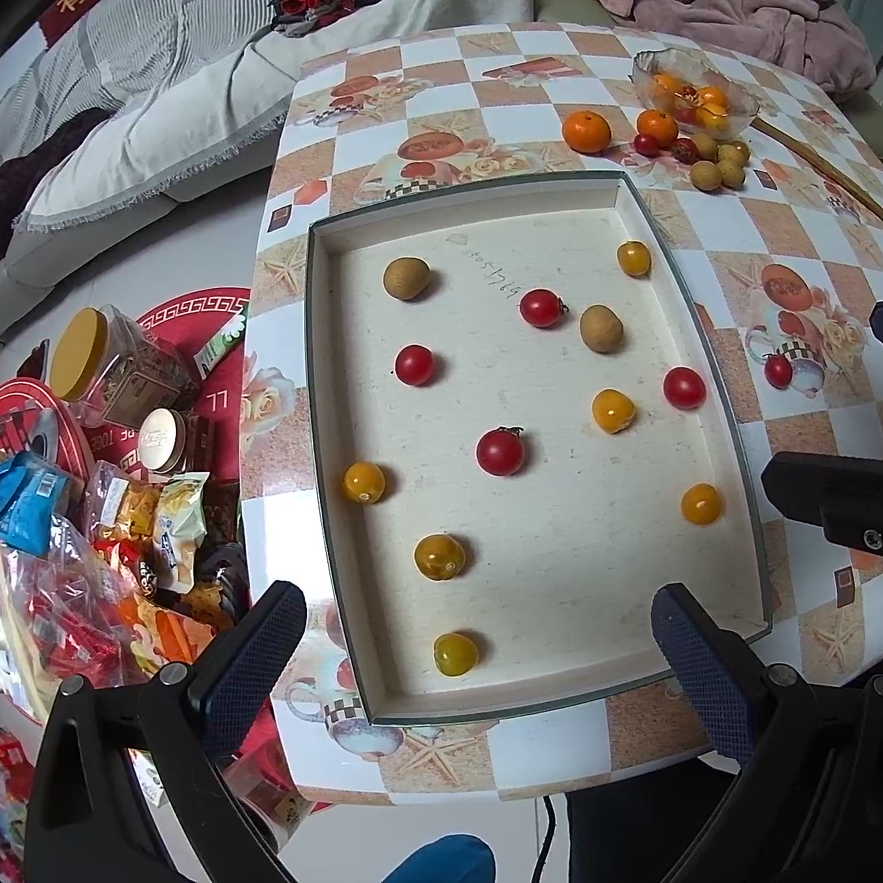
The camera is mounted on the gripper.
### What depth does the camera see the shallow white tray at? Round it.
7 inches

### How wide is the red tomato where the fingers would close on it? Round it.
1 inch

